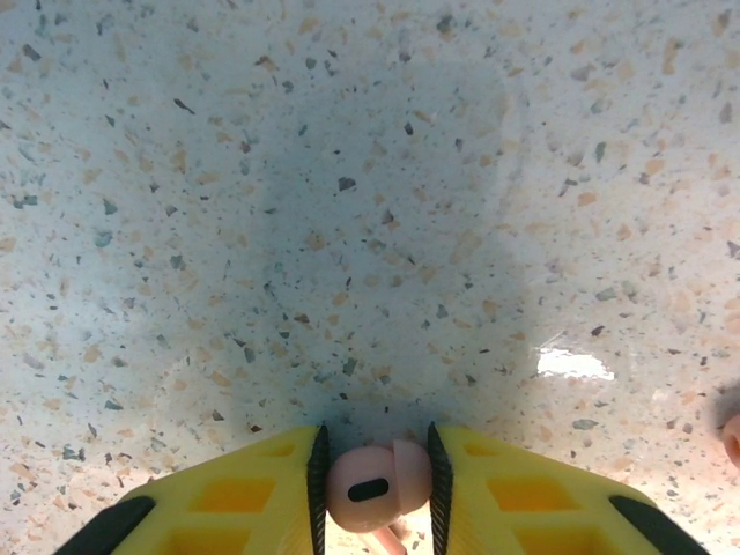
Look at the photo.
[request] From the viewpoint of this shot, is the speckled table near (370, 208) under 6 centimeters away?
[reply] no
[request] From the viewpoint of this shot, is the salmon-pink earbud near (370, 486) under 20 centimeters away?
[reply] yes
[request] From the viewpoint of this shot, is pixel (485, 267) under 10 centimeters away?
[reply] yes
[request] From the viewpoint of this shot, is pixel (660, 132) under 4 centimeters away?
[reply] no
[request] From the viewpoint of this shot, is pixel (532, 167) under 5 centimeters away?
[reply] no
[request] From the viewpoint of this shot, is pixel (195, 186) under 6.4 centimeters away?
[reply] no
